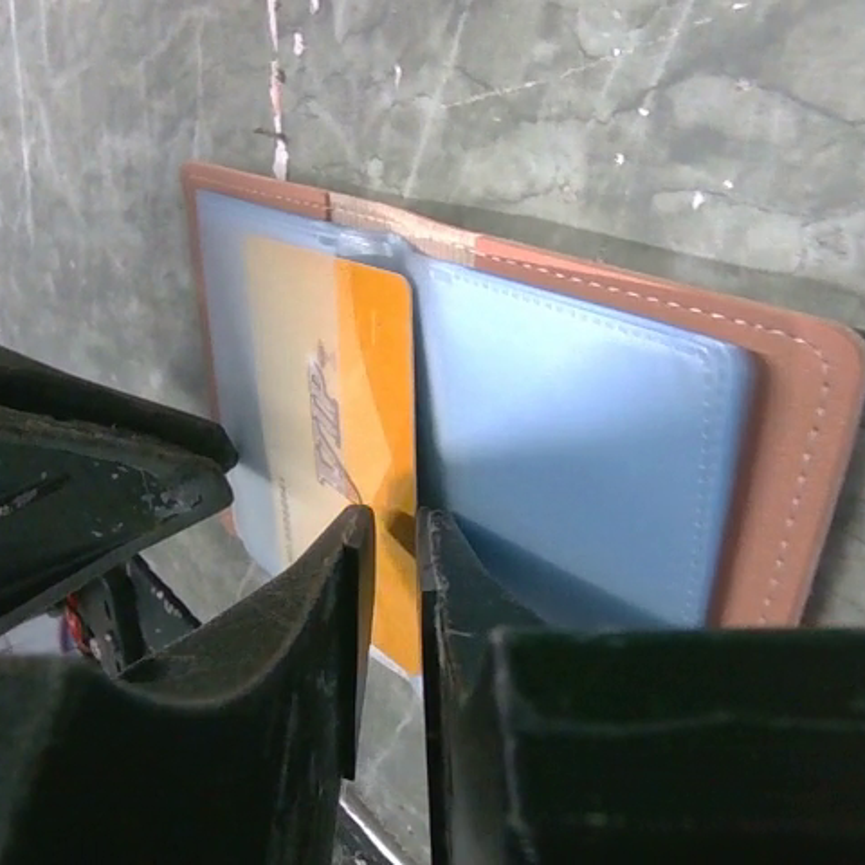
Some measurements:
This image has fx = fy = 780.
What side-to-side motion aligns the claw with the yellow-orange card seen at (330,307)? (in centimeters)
About 1.3 cm to the left.
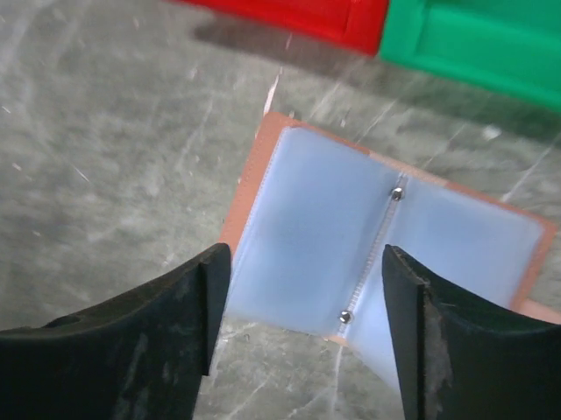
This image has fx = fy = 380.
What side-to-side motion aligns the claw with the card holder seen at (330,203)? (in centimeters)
About 1.1 cm to the right.
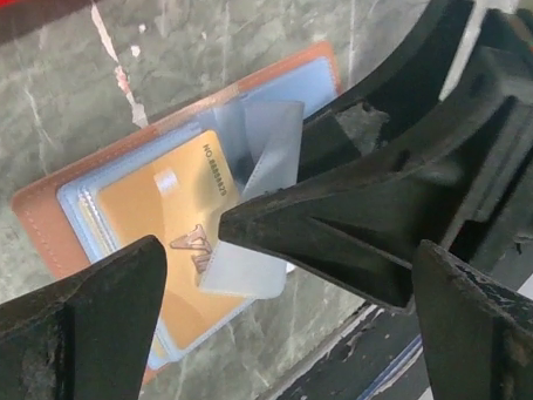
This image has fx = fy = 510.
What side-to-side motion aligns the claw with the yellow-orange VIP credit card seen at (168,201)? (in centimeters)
About 5.0 cm to the left.
